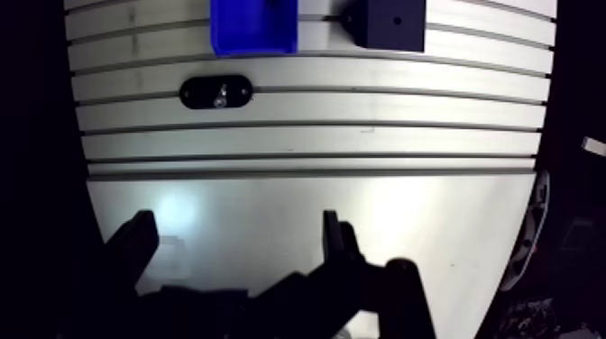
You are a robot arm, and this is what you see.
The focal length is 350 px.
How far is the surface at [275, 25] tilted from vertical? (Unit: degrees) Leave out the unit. 85
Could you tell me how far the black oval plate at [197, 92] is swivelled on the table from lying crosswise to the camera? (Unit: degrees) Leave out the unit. 1
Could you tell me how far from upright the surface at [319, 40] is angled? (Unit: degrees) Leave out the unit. 90
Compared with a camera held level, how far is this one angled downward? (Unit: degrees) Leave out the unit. 68
